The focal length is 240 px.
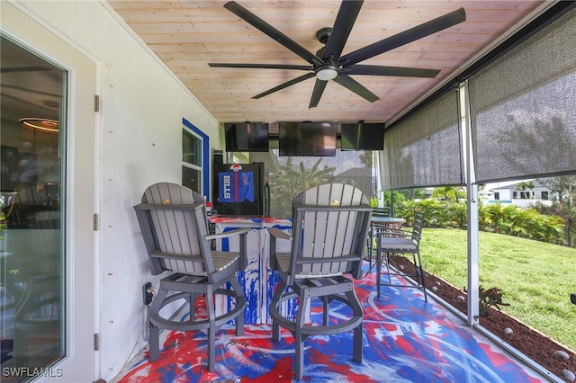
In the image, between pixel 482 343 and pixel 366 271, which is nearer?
pixel 482 343

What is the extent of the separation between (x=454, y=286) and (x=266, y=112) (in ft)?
12.8

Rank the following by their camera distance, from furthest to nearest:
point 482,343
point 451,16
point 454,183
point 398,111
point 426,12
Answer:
1. point 398,111
2. point 454,183
3. point 482,343
4. point 426,12
5. point 451,16

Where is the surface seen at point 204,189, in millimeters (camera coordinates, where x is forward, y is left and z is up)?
(3889, 1359, 37)

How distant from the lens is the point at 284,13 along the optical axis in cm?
170

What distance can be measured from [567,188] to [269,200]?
15.5 ft

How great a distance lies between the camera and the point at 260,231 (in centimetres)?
229

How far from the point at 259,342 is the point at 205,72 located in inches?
108

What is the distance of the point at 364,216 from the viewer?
5.48ft

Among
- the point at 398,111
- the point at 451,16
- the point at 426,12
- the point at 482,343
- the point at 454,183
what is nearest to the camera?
the point at 451,16

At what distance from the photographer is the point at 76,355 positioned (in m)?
1.44

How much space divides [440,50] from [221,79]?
224cm

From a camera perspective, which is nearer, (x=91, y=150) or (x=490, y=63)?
(x=91, y=150)

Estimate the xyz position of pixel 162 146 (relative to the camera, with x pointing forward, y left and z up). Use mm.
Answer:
(2459, 1296, 460)

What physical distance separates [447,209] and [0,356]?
7237mm

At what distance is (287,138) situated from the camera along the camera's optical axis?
4273mm

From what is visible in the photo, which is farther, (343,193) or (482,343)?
(482,343)

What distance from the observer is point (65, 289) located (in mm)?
1401

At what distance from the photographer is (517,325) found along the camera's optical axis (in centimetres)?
233

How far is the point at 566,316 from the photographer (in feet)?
8.61

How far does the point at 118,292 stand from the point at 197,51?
7.00ft

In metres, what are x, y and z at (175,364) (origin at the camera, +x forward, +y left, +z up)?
(1.80, 0.85, -1.31)

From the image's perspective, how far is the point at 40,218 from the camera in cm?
129
